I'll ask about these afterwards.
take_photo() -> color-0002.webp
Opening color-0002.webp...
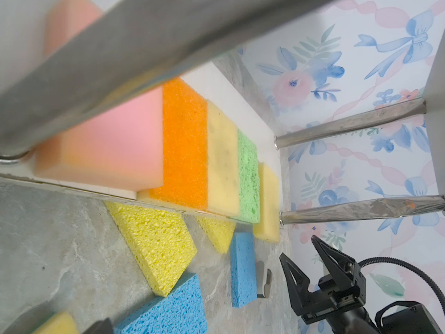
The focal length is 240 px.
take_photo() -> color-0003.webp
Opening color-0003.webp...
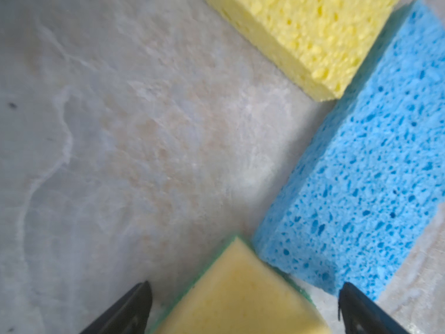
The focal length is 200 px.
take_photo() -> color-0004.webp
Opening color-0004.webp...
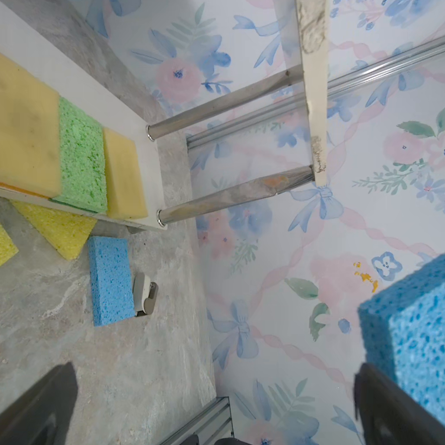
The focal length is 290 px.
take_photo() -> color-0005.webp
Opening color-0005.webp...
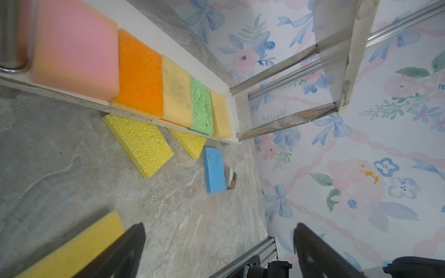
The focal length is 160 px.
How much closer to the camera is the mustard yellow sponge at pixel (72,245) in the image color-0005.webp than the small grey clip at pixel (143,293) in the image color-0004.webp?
0.313 m.
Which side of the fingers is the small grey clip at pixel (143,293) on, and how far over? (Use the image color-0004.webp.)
0.122 m to the left.
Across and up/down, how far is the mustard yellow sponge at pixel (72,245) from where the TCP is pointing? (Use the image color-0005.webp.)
0.174 m to the left and 0.098 m down.
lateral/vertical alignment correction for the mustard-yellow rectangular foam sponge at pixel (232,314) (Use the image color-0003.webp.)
0.006 m to the left and 0.000 m down.
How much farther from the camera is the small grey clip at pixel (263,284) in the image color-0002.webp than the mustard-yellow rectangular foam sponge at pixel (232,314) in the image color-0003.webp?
0.400 m.
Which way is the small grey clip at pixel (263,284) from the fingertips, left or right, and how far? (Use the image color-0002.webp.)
0.066 m to the right.
